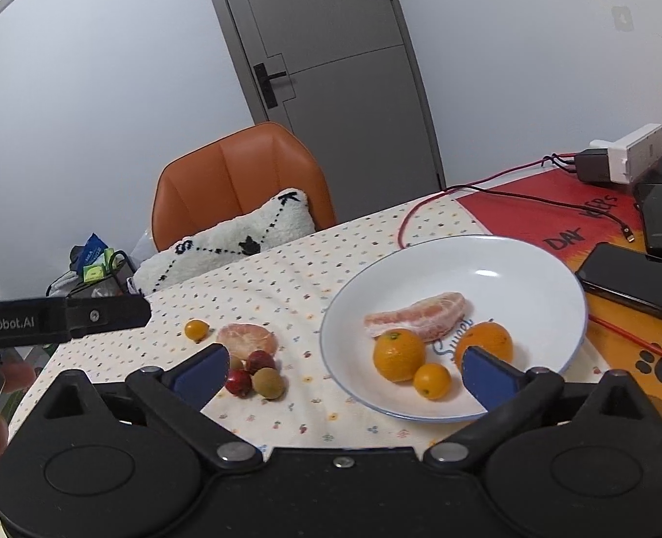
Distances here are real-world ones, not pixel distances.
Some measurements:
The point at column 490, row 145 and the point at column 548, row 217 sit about 101.8 cm from each other.
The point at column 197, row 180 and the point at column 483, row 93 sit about 102.6 cm from each other.
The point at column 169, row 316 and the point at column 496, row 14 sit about 116.0 cm from each other.
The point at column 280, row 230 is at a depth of 85.6 cm.
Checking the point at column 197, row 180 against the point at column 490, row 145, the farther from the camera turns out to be the point at column 490, row 145.
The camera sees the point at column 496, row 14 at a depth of 81.7 cm.
